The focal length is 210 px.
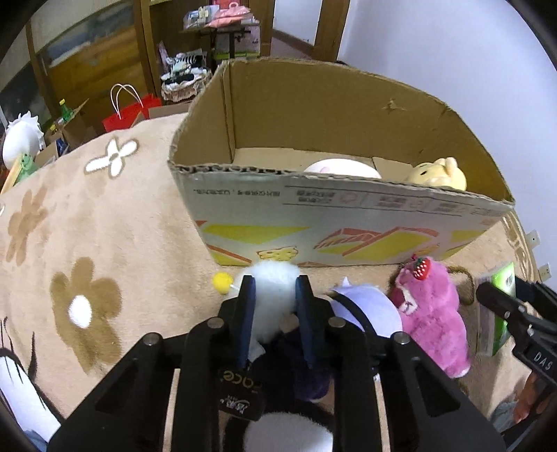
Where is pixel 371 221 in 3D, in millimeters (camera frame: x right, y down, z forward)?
(51, -3, 106)

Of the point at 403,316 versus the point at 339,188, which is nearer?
the point at 339,188

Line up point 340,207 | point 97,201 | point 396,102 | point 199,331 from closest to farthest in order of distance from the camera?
point 199,331 < point 340,207 < point 396,102 < point 97,201

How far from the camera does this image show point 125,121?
52.5cm

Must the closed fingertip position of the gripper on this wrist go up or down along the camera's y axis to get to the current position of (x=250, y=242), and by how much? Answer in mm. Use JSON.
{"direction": "up", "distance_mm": 26}

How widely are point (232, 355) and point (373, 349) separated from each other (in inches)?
2.05

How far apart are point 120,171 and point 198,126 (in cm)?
18.9

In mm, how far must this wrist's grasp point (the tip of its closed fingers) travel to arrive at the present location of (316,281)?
51

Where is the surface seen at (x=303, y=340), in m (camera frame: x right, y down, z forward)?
(0.011, 0.046, 0.078)

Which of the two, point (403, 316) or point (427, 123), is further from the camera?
point (427, 123)

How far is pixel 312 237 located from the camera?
0.401ft

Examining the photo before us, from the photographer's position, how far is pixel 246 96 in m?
0.17

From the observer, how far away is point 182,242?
0.573 feet

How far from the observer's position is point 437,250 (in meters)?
0.15

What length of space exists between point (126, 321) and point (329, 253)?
0.17 m

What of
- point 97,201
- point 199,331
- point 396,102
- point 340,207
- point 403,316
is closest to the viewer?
point 199,331

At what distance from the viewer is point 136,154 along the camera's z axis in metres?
0.23

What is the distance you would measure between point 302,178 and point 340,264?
109 mm

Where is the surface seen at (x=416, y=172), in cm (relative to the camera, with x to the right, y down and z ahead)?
(12.5, -4.9, 15.6)

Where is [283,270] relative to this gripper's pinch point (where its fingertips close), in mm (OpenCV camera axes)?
(5, -9, -4)

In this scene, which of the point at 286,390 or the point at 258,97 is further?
the point at 258,97

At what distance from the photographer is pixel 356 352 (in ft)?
0.20

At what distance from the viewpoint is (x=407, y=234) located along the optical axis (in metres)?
0.12

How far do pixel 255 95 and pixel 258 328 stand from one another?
19.1 centimetres

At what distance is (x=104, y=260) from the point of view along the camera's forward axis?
15.9cm

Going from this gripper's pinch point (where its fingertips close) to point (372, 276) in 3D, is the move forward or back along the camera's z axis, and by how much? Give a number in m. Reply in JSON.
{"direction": "forward", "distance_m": 0.040}

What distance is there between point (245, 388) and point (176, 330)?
0.227 ft
